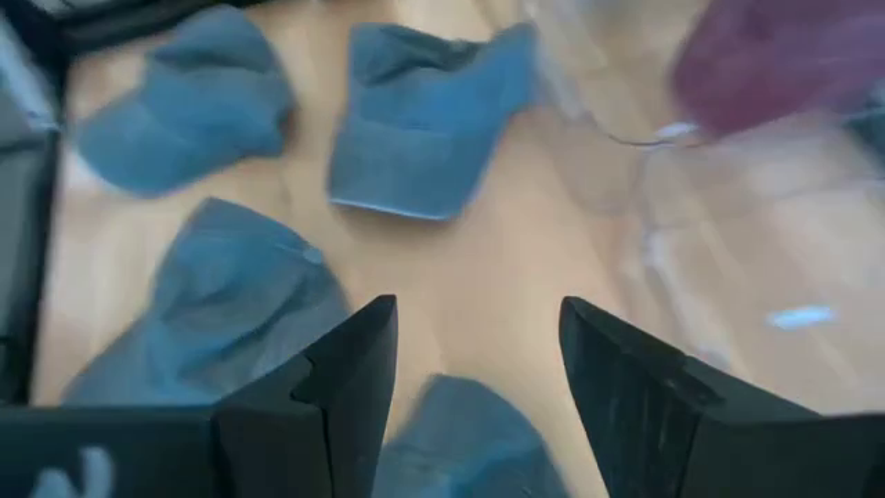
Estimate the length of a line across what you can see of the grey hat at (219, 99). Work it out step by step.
Real size: about 19.6 cm
Edges: (129, 190), (271, 48)
Size in pixels = sqrt((271 - 129)^2 + (190 - 48)^2) = 201 px
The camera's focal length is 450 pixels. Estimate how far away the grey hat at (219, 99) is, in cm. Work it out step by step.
Depth = focal length * real size / size in pixels = 450 * 19.6 / 201 = 43.9 cm
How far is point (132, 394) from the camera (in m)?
0.315
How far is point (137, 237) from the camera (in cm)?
42.2
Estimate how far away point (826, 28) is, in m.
0.293
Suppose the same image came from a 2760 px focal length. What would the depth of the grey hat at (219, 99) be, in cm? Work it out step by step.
Depth = focal length * real size / size in pixels = 2760 * 19.6 / 201 = 269.1 cm
